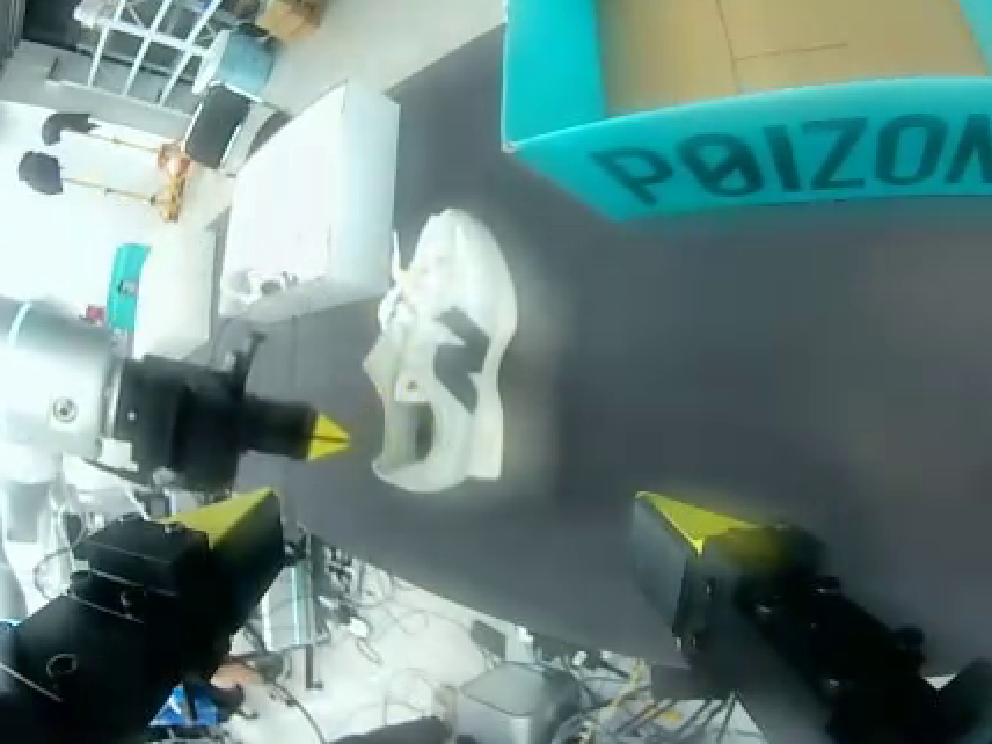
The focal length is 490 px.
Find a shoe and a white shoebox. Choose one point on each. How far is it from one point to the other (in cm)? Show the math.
Shoe: at (448, 311), depth ≈ 46.4 cm
White shoebox: at (309, 230), depth ≈ 60.4 cm
Gap in the image plane ≈ 21.3 cm
Depth gap = 60.4 - 46.4 = 14.0 cm
Total distance = √(gap in the image plane² + depth gap²) = √(21.3² + 14.0²) = 25.5 cm
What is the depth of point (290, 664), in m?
2.16
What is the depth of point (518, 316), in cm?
48.8
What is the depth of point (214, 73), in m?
3.03
